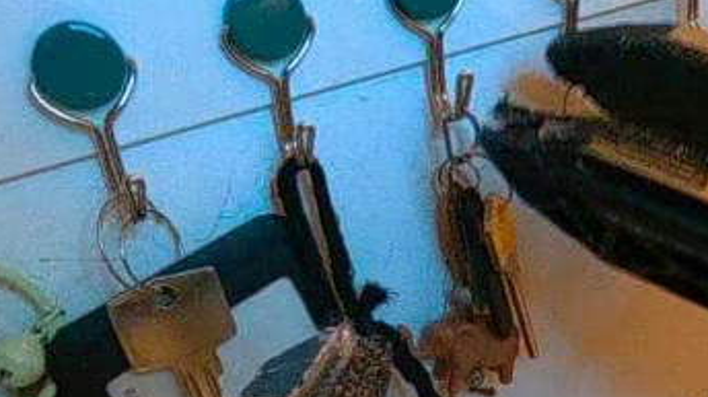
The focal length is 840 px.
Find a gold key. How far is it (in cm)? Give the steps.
Position in the image: (173, 319)
Edges: (149, 371), (232, 337)
Apparent span = sqrt((232 - 149)^2 + (371 - 337)^2) = 90 px
Actual span: about 2.1 cm
Depth = focal length * actual span / apparent span = 840 * 2.1 / 90 = 19.6 cm
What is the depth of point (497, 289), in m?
0.23
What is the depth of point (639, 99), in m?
0.21
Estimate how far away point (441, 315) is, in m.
0.24
